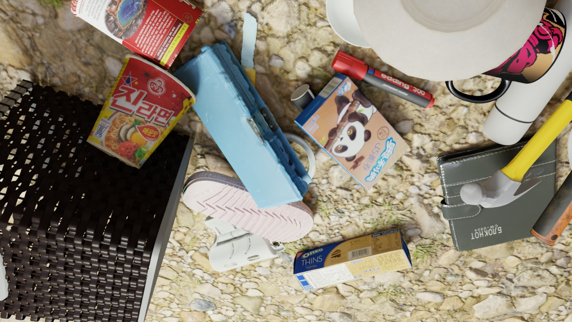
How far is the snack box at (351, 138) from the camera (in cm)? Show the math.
Edges: (317, 94), (390, 166)
Physical span across the line of sight ≈ 14.0 cm
Span in pixels = √((390 − 317)² + (166 − 94)²) = 103 px
Focal length ≈ 410 px
Depth = focal length × physical span / span in pixels = 410 × 14.0 / 103 = 55.7 cm
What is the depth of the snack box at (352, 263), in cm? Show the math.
Edges: (293, 272), (407, 247)
Physical span across the line of sight ≈ 21.2 cm
Span in pixels = √((407 − 293)² + (272 − 247)²) = 117 px
Depth = focal length × physical span / span in pixels = 410 × 21.2 / 117 = 74.3 cm
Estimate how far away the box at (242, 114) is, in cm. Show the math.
Edges: (202, 47), (299, 200)
Physical span across the line of sight ≈ 24.7 cm
Span in pixels = √((299 − 202)² + (200 − 47)²) = 181 px
Depth = focal length × physical span / span in pixels = 410 × 24.7 / 181 = 56.0 cm
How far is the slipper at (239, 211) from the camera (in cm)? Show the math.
Edges: (184, 185), (311, 228)
Physical span across the line of sight ≈ 21.8 cm
Span in pixels = √((311 − 184)² + (228 − 185)²) = 134 px
Depth = focal length × physical span / span in pixels = 410 × 21.8 / 134 = 66.7 cm
